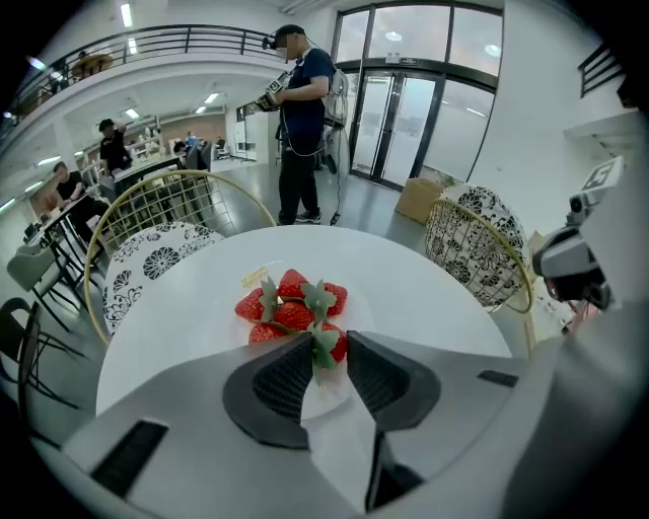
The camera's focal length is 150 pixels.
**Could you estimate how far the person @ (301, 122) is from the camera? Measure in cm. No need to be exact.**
About 82 centimeters.

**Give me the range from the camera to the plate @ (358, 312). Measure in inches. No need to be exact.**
I'd say 6 inches.

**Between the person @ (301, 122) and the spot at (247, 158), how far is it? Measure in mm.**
I'd say 4362 millimeters.

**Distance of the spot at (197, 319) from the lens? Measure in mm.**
120 millimeters from the camera.

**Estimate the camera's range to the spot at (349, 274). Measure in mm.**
194 millimeters or so.

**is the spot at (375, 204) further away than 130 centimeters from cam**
Yep

